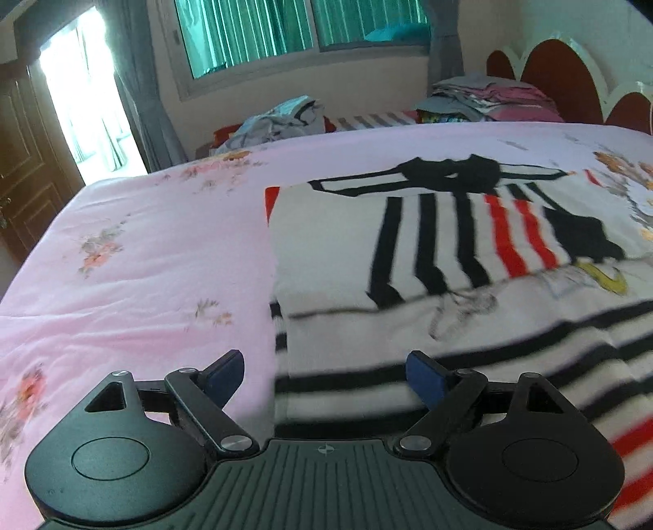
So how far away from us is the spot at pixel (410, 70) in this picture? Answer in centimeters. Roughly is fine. 158 centimeters
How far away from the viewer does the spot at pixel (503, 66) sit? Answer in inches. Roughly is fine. 52 inches
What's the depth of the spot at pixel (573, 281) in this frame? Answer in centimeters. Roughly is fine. 21 centimeters
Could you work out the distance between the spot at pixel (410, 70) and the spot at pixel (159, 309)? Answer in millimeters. 2057 millimeters
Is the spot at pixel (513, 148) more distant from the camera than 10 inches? yes
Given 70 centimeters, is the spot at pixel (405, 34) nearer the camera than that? no
